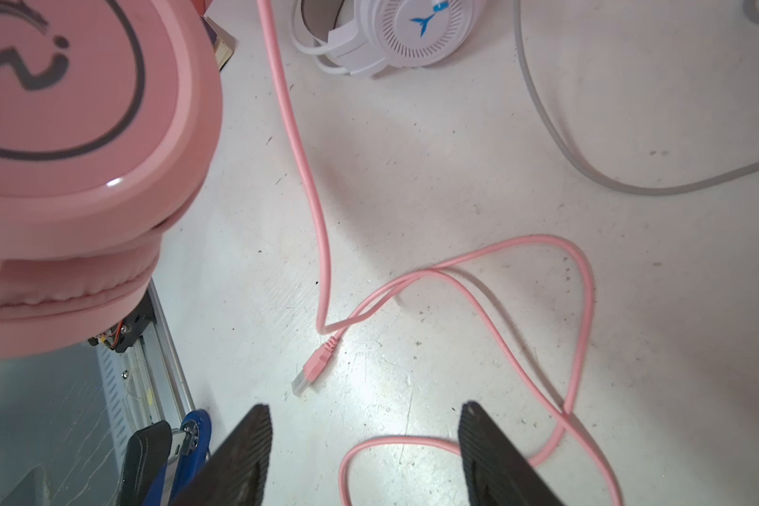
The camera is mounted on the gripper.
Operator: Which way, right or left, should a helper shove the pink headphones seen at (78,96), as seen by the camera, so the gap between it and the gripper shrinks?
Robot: Right.
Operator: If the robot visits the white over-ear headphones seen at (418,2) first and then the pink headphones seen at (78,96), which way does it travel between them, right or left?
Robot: Left.
